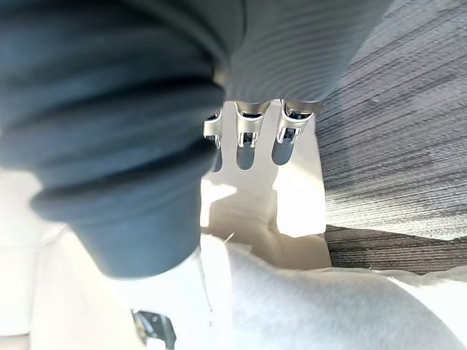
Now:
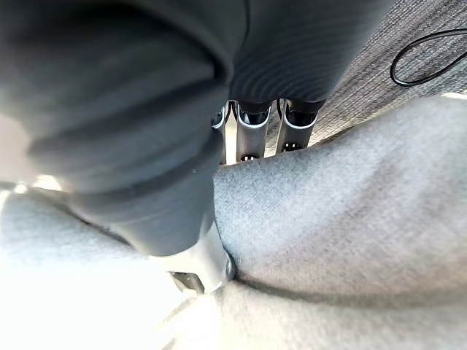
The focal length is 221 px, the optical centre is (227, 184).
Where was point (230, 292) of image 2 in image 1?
out of view
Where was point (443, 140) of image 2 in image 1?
out of view
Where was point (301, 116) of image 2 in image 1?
on the gripper
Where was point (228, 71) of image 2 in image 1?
on the gripper
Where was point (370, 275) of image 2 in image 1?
out of view
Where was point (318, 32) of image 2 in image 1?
on the gripper
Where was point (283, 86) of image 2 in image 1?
on the gripper
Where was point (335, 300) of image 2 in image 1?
out of view
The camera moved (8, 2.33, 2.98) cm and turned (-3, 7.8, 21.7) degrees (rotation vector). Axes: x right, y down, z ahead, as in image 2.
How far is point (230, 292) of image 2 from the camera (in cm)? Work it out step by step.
In image 1: out of view, so can't triangulate
Depth by eye ≈ 9.6 cm
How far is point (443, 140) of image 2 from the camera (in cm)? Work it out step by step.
In image 1: out of view, so can't triangulate
Depth by eye ≈ 8.5 cm
